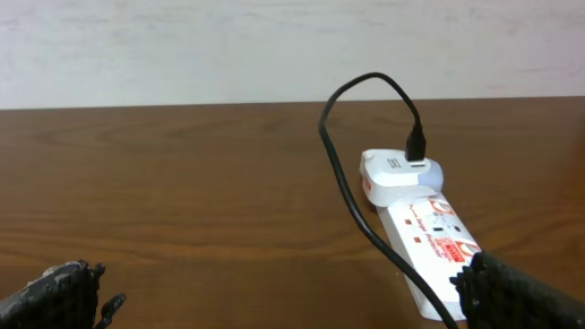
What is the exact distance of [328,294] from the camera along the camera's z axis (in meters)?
0.290

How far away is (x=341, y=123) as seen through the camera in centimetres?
53.7

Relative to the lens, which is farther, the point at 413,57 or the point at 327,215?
the point at 413,57

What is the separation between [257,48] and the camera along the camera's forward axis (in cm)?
54.5

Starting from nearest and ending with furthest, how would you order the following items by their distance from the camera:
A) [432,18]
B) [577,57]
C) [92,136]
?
[92,136] → [432,18] → [577,57]

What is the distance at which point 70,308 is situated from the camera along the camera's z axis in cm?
8.1

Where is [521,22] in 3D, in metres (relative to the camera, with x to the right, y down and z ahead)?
(0.344, -0.215, 0.567)

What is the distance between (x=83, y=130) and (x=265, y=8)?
0.317 m

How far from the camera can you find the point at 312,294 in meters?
0.290

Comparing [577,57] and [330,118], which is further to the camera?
[577,57]

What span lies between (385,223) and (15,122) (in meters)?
0.556

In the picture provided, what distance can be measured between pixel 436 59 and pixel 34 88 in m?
0.637

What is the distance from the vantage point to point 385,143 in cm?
49.3

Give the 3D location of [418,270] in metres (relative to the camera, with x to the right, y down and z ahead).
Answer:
(0.095, 0.081, 0.285)

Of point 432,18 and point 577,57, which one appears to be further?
point 577,57

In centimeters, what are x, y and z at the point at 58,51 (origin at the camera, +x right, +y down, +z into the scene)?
(-35.3, -17.1, 52.8)

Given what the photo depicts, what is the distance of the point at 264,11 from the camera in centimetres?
51.9

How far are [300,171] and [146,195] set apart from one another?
0.574 feet

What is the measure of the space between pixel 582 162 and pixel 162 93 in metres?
0.582

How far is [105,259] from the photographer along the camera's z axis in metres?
0.313

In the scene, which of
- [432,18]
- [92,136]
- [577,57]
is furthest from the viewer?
[577,57]

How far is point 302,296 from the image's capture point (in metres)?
0.288

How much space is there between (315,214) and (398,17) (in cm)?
34.3
